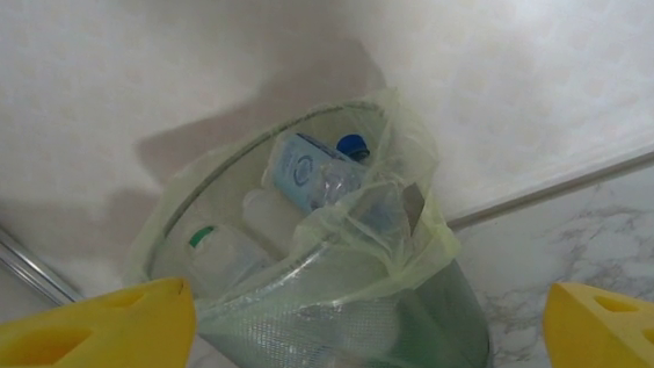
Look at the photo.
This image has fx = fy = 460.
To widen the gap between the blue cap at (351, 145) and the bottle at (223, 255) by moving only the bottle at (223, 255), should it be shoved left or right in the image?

left

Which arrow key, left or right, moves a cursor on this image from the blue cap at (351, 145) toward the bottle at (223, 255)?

left

